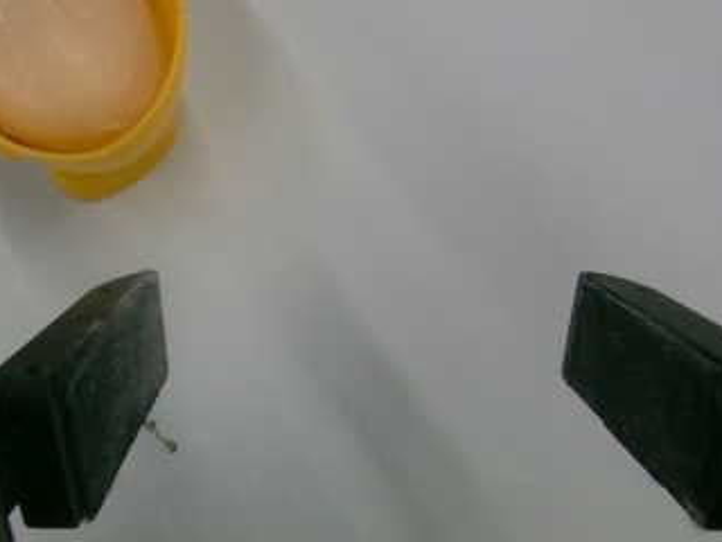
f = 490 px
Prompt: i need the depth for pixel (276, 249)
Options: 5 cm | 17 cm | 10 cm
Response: 17 cm

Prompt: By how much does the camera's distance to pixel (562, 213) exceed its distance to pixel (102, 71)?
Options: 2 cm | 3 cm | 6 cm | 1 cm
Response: 6 cm

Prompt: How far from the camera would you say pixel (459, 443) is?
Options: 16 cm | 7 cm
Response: 16 cm

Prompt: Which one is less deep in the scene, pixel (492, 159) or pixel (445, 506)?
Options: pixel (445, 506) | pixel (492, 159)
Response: pixel (445, 506)

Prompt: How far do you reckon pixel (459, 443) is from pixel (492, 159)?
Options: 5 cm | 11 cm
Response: 11 cm

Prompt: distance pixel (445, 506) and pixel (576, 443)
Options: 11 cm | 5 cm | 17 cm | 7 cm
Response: 5 cm

